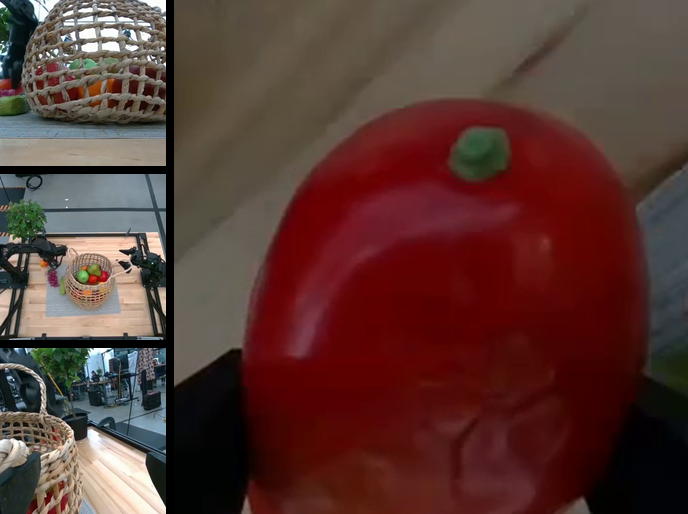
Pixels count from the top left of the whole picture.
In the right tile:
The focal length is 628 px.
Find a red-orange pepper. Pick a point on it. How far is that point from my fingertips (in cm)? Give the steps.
Where the fingertips would meet: pixel (420, 386), depth: about 11.0 cm
Red-orange pepper: pixel (447, 358), depth: about 7.4 cm
Forward = object depth - fingertip depth = 7.4 - 11.0 = -3.6 cm
Right of the fingertips: about 0.0 cm
Down from the fingertips: about -0.9 cm
Distance = sqrt(forward^2 + right^2 + down^2) = sqrt((-3.6)^2 + 0.0^2 + (-0.9)^2) = 3.7 cm
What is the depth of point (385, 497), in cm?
8.2
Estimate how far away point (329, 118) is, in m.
0.164
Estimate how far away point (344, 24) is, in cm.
15.4
